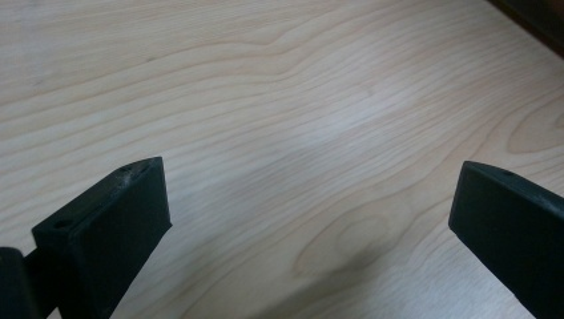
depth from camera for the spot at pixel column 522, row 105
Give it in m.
Approximately 0.163 m.
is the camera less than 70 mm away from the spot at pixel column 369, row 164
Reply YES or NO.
NO
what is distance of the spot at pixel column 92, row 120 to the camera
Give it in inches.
Roughly 5.4 in.
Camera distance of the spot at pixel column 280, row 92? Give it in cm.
15.5 cm from the camera.
